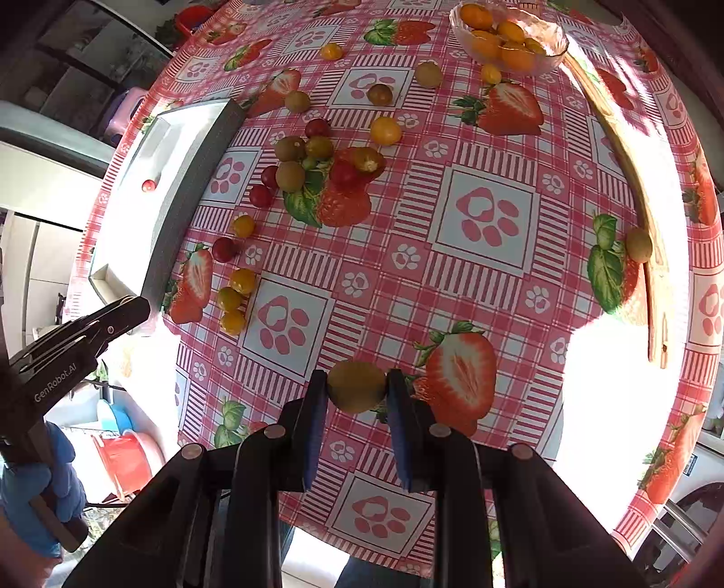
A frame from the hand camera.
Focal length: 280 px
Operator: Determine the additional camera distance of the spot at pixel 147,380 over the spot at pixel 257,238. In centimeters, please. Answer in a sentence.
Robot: Measured from the camera, the spot at pixel 147,380 sits behind the spot at pixel 257,238 by 3.6cm.
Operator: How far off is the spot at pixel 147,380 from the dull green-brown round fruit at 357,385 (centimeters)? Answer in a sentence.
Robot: A string stretched from the dull green-brown round fruit at 357,385 to the spot at pixel 147,380 would measure 30.0cm.
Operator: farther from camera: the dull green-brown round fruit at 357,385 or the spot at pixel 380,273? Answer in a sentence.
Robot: Ranking the dull green-brown round fruit at 357,385 and the spot at pixel 380,273 by depth, the farther comes out as the spot at pixel 380,273.
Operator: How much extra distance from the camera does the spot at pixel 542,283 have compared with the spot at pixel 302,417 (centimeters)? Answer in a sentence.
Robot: Subtracting the depth of the spot at pixel 302,417 from that of the spot at pixel 542,283 gives 7.5cm.
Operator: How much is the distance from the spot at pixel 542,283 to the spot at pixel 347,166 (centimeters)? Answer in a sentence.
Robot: Going straight from the spot at pixel 542,283 to the spot at pixel 347,166 covers 16.3cm.
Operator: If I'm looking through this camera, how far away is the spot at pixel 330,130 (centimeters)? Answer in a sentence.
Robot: The range from the camera to the spot at pixel 330,130 is 21.3cm.
